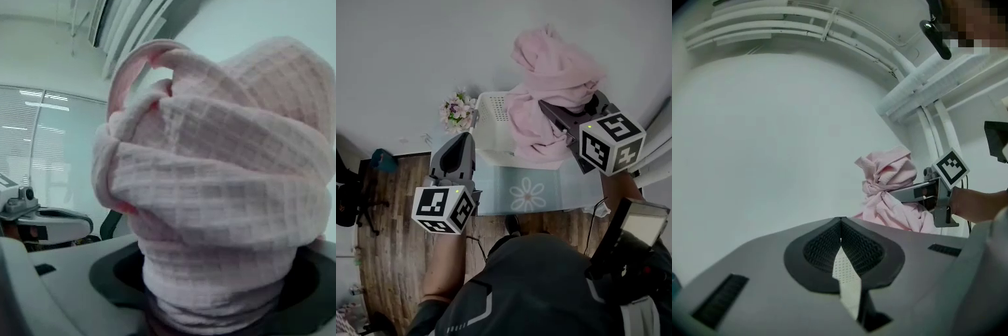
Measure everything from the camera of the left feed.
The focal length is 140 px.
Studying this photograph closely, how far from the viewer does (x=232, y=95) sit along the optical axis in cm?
5.6

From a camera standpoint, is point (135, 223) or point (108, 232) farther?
point (108, 232)

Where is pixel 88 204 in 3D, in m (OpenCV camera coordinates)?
(-1.174, 0.534, 2.074)

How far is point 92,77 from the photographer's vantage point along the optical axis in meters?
1.922

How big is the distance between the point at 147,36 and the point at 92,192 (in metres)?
2.096

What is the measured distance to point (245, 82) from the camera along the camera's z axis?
0.053 m

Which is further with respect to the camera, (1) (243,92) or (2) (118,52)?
(2) (118,52)

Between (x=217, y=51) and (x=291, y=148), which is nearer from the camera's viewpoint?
(x=291, y=148)

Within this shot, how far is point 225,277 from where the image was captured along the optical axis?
0.051 m

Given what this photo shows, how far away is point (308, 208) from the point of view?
0.042 meters

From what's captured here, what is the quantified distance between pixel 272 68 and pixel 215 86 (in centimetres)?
3.1

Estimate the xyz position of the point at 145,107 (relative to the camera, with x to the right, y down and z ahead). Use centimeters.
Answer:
(-1.2, -3.0, 7.0)

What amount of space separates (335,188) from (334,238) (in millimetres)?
130

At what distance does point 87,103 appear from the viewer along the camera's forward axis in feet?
6.644

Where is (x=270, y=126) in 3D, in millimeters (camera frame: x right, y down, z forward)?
(39, -17, 44)

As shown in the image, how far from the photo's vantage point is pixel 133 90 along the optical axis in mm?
2181

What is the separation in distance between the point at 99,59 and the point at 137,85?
0.767 m

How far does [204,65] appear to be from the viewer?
0.201 feet

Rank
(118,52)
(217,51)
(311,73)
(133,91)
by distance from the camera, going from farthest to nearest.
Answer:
1. (133,91)
2. (118,52)
3. (217,51)
4. (311,73)

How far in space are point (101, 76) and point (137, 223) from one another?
2.579 metres

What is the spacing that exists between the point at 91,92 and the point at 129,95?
60.1cm

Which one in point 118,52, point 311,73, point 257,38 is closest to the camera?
point 311,73

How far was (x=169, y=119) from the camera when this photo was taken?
6.2 centimetres
